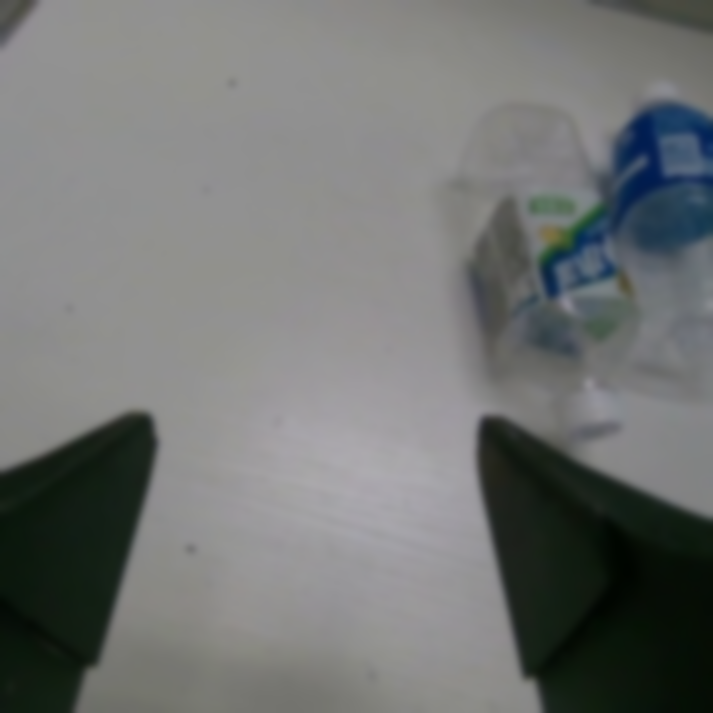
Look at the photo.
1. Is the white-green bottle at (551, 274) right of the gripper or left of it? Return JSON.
{"answer": "right"}
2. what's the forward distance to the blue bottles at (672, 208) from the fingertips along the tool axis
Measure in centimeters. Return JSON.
{"answer_cm": 20.1}
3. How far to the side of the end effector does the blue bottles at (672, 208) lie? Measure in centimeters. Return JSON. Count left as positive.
{"left_cm": -20.0}
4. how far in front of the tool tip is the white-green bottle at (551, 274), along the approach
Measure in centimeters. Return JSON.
{"answer_cm": 13.0}
